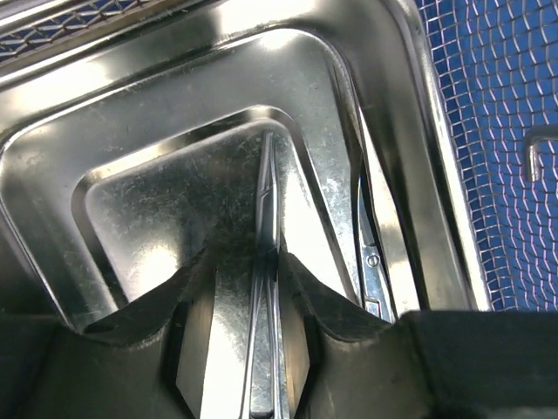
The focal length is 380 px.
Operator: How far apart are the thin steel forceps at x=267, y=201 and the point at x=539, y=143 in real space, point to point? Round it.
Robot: 10 cm
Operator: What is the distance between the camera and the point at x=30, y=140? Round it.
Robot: 15 cm
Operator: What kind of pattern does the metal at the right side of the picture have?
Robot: It has a woven wire grid pattern with many small openings.
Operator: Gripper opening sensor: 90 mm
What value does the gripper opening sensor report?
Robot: The gripper opening sensor reports 90 mm.
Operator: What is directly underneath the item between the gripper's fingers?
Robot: A shiny metal tray is underneath it.
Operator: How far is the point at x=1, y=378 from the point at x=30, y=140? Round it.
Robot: 15 cm
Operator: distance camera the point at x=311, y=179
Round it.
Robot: 16 cm
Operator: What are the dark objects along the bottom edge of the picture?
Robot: They are the black fingers of the gripper.
